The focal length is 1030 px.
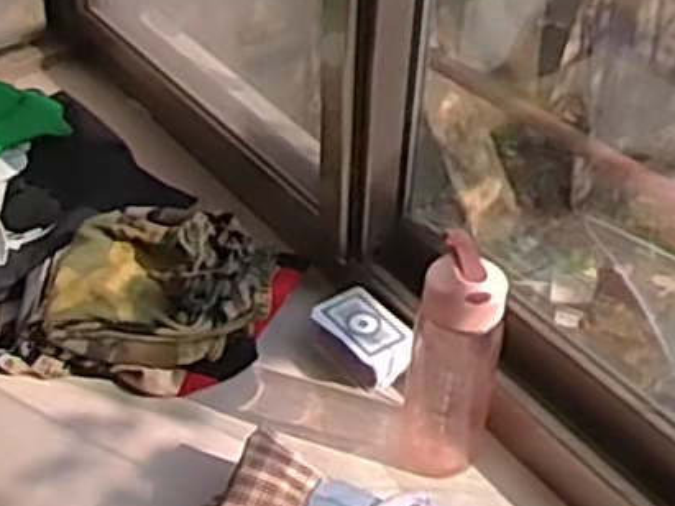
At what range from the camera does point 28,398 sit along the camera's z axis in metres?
0.872

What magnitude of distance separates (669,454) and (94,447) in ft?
1.473

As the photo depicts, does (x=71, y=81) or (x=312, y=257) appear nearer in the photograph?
(x=312, y=257)

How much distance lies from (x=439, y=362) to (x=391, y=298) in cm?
21.4

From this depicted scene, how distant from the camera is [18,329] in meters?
0.899

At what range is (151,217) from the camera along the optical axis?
97.3cm

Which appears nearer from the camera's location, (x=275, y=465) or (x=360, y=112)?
(x=275, y=465)

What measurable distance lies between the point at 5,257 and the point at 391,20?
44.0 cm

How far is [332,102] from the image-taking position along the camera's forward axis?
896 millimetres

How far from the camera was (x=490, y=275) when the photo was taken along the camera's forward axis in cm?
74.8

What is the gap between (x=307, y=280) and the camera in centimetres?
100.8

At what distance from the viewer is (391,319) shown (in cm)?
94.8

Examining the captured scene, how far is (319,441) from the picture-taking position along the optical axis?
86.5 cm

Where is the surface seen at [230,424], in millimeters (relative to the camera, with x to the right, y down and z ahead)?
(-91, 147, 876)

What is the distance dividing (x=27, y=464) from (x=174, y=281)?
20.6cm

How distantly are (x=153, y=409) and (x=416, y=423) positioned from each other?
0.225 metres

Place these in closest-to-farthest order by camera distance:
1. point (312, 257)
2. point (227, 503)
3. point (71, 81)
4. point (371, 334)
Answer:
point (227, 503)
point (371, 334)
point (312, 257)
point (71, 81)

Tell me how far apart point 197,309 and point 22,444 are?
18.6 centimetres

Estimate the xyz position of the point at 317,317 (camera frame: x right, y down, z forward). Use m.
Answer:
(-0.018, 0.058, 0.926)

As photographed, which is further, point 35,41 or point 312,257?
point 35,41

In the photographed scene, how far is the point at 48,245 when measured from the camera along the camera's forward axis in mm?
989

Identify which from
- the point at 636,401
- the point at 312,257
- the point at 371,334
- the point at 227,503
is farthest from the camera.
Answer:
the point at 312,257

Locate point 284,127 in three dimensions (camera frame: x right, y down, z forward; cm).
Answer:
(-6.4, -15.3, 125.6)
